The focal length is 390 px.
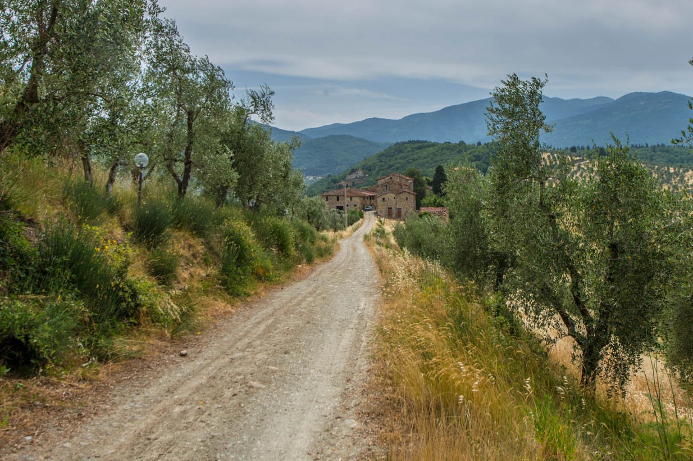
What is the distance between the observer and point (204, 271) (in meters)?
10.8

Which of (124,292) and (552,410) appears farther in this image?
(124,292)

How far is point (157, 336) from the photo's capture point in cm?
721

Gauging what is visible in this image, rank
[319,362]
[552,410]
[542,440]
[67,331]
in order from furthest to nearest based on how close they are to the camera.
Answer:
[319,362]
[67,331]
[552,410]
[542,440]

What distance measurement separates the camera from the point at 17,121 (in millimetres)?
6321

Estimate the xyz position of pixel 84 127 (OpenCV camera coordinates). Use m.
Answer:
(-4.63, -1.81, 7.22)

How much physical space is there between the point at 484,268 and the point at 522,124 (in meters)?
5.57

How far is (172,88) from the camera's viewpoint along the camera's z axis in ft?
42.2

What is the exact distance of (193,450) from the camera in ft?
12.9

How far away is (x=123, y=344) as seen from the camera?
6.33 m

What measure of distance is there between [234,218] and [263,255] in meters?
1.83

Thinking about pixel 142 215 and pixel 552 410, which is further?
pixel 142 215

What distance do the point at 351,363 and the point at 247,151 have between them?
13.3 metres

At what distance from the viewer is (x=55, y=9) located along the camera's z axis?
6976 mm

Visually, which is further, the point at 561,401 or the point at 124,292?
the point at 124,292

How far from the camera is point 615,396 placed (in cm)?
632

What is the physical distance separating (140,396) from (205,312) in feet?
12.9

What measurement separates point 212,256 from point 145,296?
428cm

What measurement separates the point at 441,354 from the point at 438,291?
392cm

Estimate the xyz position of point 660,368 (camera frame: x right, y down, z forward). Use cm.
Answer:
(1183, 520, 1381)

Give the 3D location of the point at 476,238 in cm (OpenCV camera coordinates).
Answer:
(412, 26, 1200)

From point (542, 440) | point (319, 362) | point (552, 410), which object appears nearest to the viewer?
point (542, 440)

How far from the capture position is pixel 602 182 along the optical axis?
6387mm
